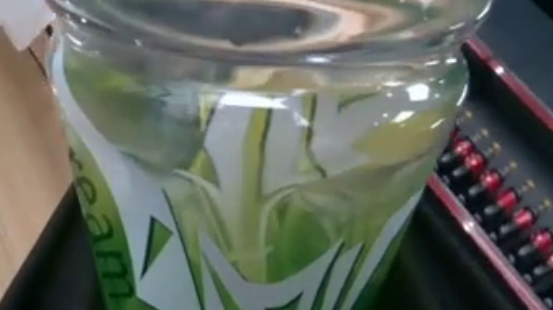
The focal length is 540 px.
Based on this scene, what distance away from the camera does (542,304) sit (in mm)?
1713

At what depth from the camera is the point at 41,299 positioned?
0.264ft

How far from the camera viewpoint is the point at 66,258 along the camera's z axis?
3.49 inches

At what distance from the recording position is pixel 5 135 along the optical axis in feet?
1.269

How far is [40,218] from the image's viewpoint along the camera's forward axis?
0.349 meters

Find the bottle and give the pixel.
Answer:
[248,207]
